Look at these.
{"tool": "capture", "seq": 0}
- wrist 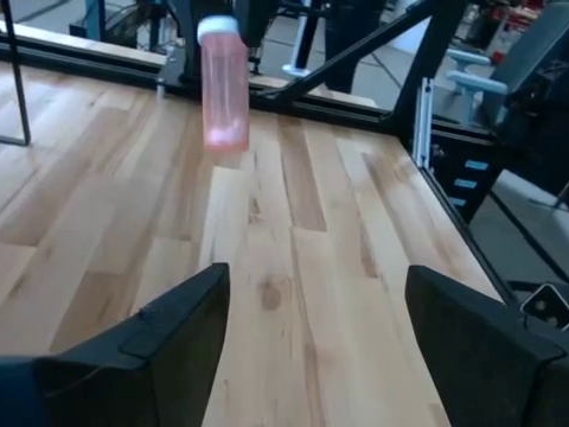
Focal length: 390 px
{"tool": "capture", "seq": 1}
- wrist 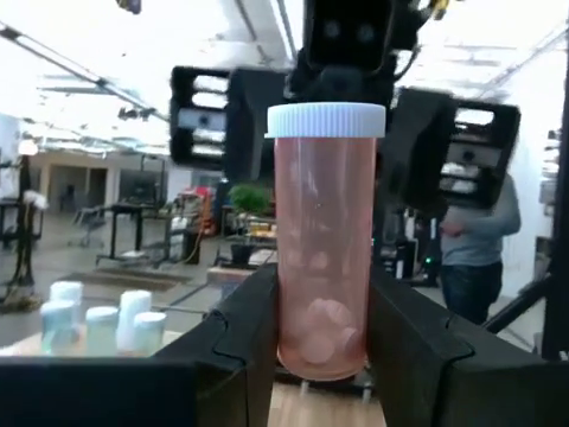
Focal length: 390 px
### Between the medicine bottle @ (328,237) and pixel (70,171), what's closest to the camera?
The medicine bottle @ (328,237) is the nearer one.

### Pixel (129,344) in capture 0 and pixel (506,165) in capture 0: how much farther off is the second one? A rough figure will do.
My estimate is 0.68 meters.

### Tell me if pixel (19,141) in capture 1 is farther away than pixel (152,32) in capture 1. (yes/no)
yes

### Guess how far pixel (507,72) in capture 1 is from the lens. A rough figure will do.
About 4.39 meters.

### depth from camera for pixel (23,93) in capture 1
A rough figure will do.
Estimated at 4.93 meters.

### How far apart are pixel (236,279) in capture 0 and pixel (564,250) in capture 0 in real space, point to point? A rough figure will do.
Roughly 2.55 meters in a straight line.

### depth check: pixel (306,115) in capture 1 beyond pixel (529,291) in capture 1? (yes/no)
no

